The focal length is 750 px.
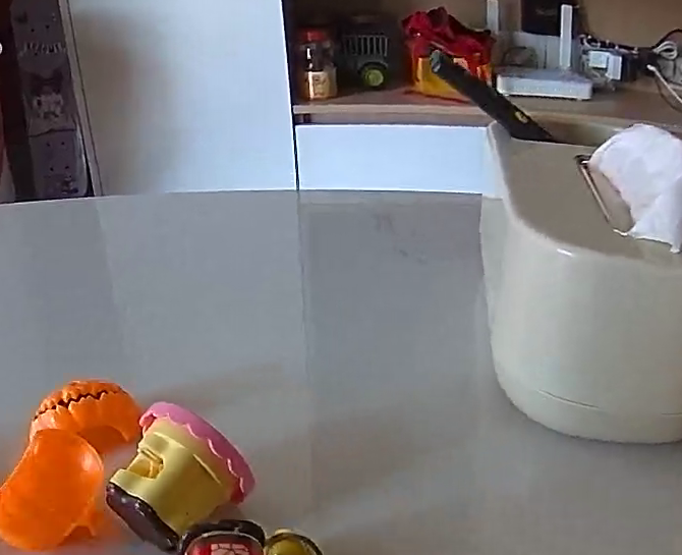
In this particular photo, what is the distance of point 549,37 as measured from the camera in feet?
4.926

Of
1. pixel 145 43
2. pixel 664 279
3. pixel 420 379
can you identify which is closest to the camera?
pixel 664 279

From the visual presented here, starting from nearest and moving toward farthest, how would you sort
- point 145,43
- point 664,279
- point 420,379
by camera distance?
point 664,279 < point 420,379 < point 145,43

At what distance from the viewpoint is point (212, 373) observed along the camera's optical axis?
0.442 metres

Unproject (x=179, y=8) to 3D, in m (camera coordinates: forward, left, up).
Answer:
(1.340, 0.274, 0.510)

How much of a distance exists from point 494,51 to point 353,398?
4.034ft

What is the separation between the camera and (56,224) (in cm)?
64.7

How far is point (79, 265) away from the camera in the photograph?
0.576 metres

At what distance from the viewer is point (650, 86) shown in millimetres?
1532

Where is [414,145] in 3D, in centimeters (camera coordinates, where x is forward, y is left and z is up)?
(141.4, -14.2, 24.9)

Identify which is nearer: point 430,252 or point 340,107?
point 430,252

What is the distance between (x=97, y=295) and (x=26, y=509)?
9.94 inches

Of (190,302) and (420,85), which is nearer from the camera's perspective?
(190,302)

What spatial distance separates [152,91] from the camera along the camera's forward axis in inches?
56.00

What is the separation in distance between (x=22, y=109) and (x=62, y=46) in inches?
6.71

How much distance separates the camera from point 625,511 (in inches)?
12.66

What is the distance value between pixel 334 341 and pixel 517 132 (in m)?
0.176

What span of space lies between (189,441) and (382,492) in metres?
0.102

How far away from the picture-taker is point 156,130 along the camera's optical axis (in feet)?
4.794

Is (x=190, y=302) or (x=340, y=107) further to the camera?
(x=340, y=107)

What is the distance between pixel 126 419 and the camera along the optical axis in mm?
351

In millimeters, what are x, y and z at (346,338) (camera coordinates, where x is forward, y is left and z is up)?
(471, -3, -37)

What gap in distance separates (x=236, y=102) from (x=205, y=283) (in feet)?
3.103
